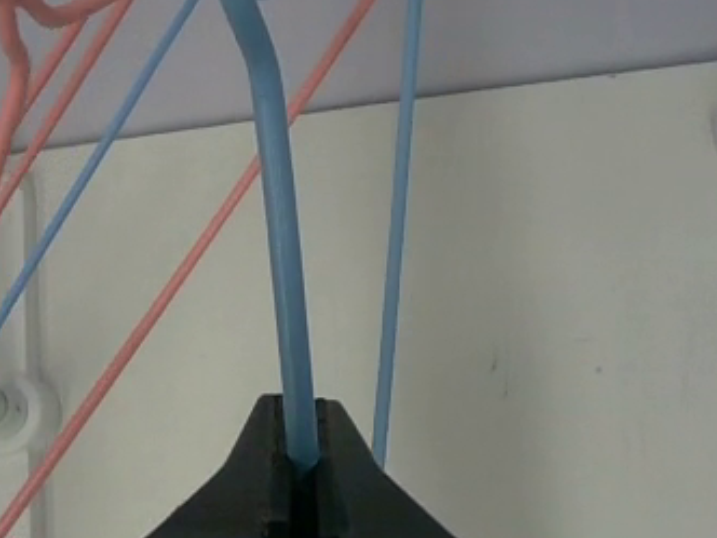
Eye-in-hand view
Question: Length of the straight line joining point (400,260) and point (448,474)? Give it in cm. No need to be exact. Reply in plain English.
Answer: The distance is about 15 cm.

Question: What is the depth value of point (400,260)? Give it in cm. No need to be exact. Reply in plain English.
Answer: I'd estimate 58 cm.

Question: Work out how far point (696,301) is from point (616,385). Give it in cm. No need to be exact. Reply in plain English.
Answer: About 8 cm, straight-line.

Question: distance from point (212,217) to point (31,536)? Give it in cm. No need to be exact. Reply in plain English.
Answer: approx 25 cm

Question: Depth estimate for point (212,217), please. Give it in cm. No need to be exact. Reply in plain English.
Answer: Its depth is about 62 cm.

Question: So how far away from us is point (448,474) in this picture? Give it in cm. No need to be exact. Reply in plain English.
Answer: Roughly 54 cm.

